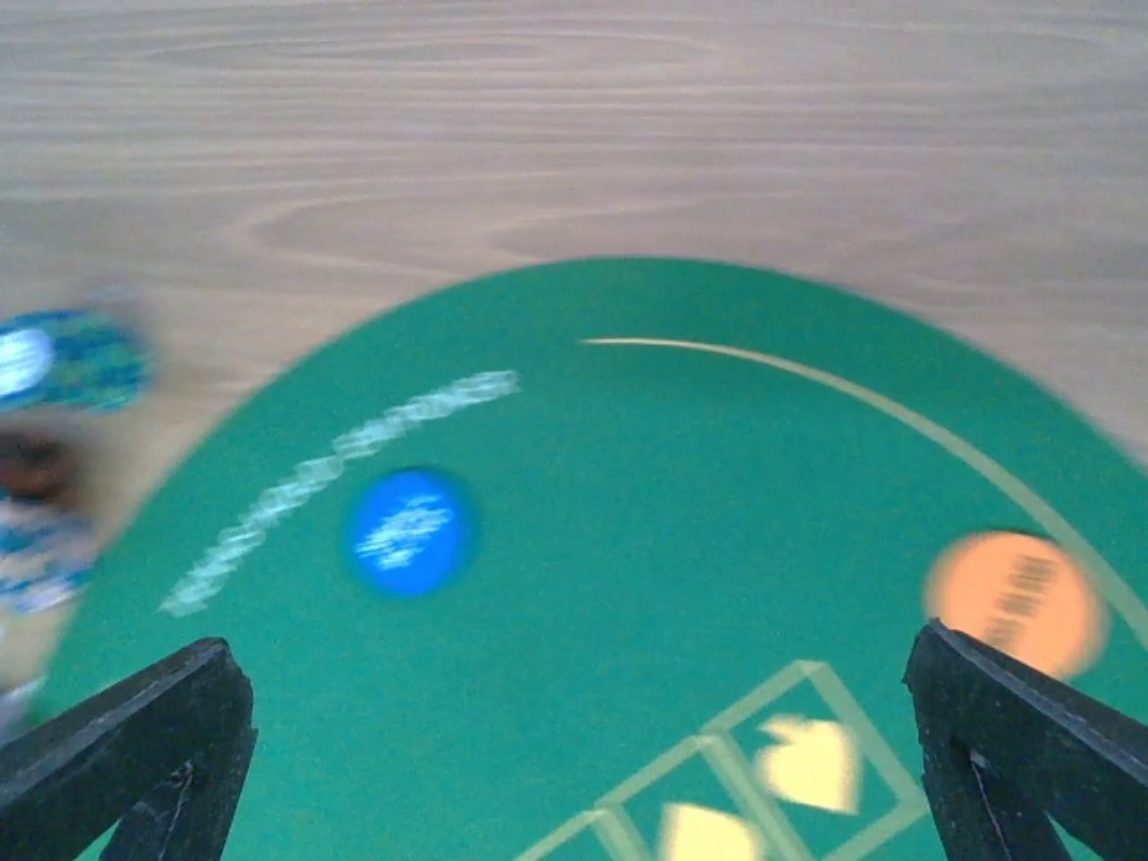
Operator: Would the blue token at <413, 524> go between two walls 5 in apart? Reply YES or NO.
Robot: YES
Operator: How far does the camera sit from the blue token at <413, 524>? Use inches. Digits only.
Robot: 10.8
